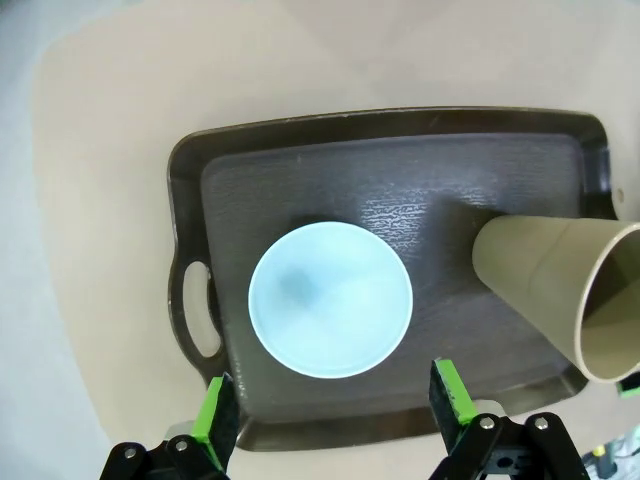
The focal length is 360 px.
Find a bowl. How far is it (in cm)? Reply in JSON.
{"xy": [330, 300], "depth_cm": 28.2}
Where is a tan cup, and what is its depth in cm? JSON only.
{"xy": [560, 289], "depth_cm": 15.1}
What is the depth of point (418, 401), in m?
0.320
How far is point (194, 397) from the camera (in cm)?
32.6
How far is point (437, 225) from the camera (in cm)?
29.0
